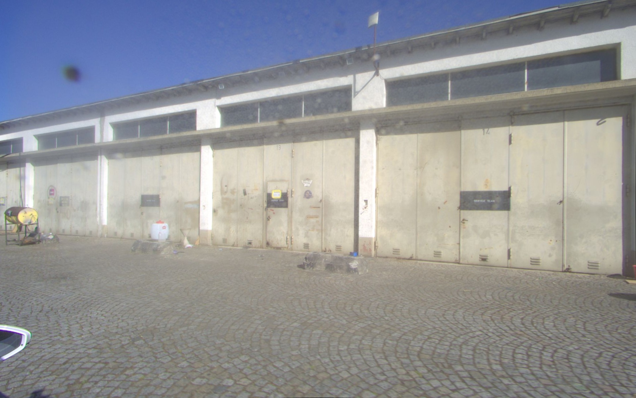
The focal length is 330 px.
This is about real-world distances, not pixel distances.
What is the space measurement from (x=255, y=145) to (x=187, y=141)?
3.08 metres

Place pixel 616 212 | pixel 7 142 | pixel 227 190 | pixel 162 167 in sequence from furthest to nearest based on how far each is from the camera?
pixel 7 142, pixel 162 167, pixel 227 190, pixel 616 212

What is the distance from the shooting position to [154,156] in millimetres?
13092

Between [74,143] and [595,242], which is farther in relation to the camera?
[74,143]

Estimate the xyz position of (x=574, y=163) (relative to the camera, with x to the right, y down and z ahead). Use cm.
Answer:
(574, -89, 729)

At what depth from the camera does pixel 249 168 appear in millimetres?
11020

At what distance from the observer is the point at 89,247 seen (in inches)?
438

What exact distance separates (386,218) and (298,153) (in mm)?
3415

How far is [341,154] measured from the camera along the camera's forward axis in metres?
9.63

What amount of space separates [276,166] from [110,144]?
8109 mm

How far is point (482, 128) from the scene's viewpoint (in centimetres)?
808

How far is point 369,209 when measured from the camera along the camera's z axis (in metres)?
9.12

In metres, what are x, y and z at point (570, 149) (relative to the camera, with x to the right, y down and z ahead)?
(5.67, -1.21, 7.31)

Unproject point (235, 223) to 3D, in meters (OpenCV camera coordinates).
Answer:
(-2.88, 0.59, 11.27)

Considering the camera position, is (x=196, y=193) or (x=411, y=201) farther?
(x=196, y=193)

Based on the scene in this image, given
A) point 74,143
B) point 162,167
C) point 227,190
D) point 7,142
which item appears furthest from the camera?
point 7,142

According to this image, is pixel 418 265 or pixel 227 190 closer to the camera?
pixel 418 265

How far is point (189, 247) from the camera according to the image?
10978 millimetres

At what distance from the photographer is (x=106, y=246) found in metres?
11.4

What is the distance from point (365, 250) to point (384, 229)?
0.76 meters

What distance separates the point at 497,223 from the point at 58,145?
19.3 metres

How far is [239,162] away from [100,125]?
7884mm

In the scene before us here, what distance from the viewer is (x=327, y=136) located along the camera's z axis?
984cm
